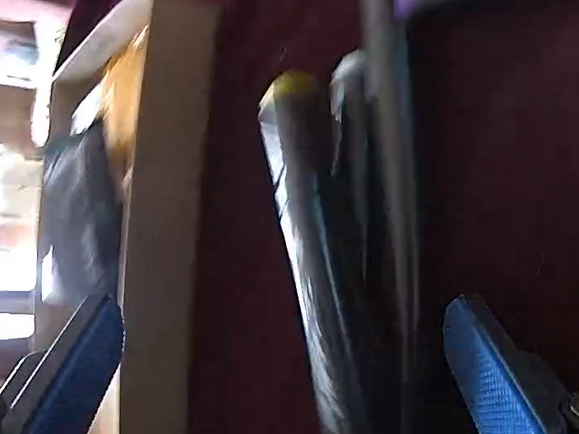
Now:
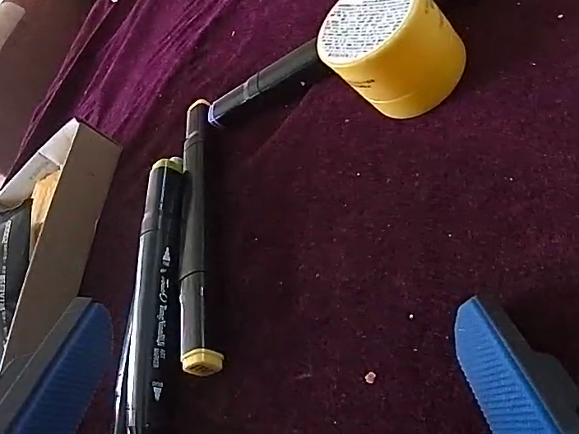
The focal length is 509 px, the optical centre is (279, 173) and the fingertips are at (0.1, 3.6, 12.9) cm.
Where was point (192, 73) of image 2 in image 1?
out of view
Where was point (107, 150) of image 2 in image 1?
[198, 15]
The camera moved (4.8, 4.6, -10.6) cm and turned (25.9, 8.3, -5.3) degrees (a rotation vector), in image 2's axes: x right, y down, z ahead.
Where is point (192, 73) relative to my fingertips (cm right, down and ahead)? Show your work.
In image 1: out of view, so can't triangulate
Depth: about 31.8 cm
Right of the camera: about -5.6 cm
Down from the camera: about -6.4 cm
Offset = (right, down, depth) - fingertips = (-5.6, -6.4, 31.8) - (0.1, 3.6, 12.9) = (-5.7, -10.0, 18.9) cm
Would the fingertips close on that exact spot? no
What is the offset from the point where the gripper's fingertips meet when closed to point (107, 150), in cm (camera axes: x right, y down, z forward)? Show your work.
In image 1: (198, 15)
Lens distortion: small
Corrected for the turn = (198, 15) rotated by (-25.9, -8.3, 5.3) degrees = (128, 239)
Disparity in y = 239 - 150 = 89 px
Pixels from centre = 239 - 173 = 66 px
Depth = (focal length * move down - pixels from centre * move ahead) / disparity = (509 * 4.6 - 66 * (-10.6)) / 89 = (2341.4 - (-699.6)) / 89 = 3041 / 89 = 34.2 cm
Right of the camera: about -12.1 cm
Down from the camera: about -1.6 cm
Offset = (right, down, depth) - fingertips = (-12.1, -1.6, 34.2) - (0.1, 3.6, 12.9) = (-12.2, -5.2, 21.3) cm
Would the fingertips close on that exact spot? no
